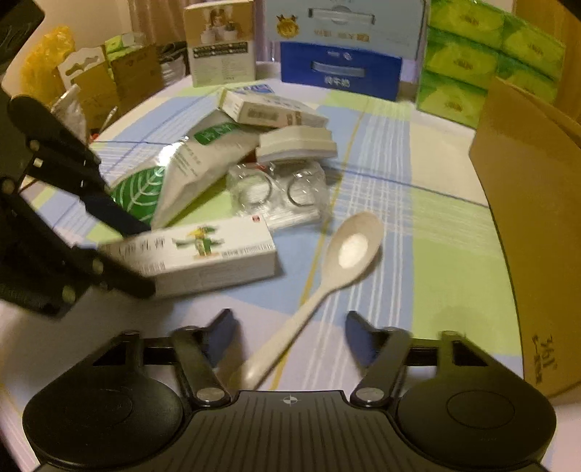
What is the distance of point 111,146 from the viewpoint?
1.077 feet

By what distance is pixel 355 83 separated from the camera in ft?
1.353

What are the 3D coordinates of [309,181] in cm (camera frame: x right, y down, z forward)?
(1.7, -5.9, 22.5)

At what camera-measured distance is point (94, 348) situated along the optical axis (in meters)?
0.145

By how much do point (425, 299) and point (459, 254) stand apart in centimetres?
6.4

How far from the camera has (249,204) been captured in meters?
0.230

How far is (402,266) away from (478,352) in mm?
129

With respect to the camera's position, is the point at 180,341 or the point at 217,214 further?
the point at 217,214

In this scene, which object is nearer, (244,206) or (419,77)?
(244,206)

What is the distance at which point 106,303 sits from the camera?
169mm

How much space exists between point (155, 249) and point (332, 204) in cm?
15.1

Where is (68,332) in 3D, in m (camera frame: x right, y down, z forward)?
(-0.169, 0.062, 0.150)

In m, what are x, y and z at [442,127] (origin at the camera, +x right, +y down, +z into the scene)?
(0.247, -0.201, 0.358)

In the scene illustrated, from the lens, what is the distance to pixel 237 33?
0.379 meters

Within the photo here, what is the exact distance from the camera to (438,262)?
0.196 metres

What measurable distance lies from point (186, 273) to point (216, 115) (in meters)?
0.200

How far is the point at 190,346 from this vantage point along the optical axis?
0.083 m

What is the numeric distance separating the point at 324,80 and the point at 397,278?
1.355 ft

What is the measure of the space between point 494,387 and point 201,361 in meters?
0.081

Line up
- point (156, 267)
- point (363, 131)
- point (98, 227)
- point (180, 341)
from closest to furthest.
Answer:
point (180, 341) → point (156, 267) → point (98, 227) → point (363, 131)

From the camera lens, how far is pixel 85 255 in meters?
0.101

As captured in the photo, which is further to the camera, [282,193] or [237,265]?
[282,193]

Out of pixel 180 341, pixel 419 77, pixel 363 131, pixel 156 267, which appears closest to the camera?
pixel 180 341
